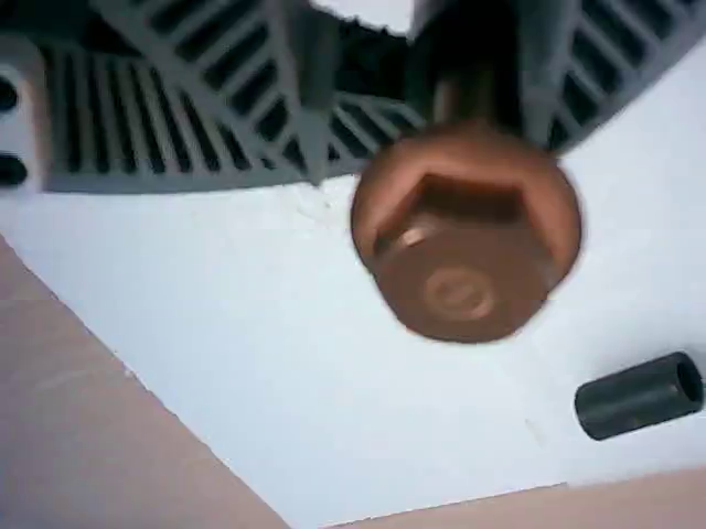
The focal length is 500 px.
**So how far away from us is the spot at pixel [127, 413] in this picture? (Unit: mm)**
205 mm

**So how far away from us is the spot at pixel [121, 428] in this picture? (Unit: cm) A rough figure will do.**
20 cm

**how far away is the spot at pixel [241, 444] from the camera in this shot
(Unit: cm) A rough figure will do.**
21 cm

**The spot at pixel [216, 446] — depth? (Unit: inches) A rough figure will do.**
8 in

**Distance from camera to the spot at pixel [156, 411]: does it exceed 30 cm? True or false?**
False

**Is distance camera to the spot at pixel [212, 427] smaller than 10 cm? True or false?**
False

